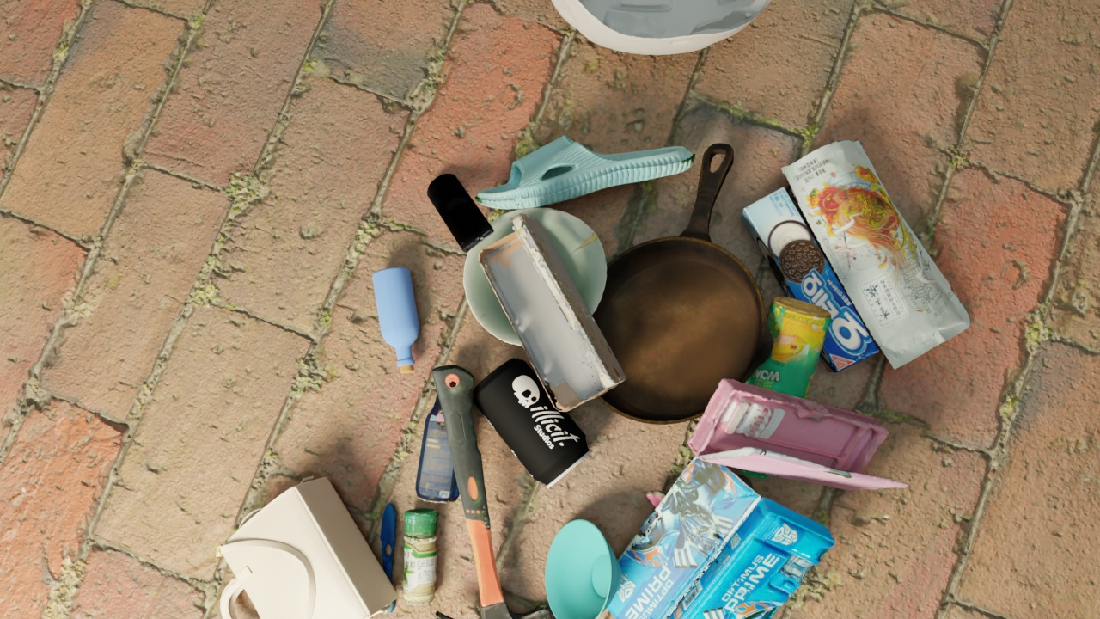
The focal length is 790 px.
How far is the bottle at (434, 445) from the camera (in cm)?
96.4
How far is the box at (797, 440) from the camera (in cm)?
84.8
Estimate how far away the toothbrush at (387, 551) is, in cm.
97.0
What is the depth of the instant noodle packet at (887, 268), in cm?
94.0
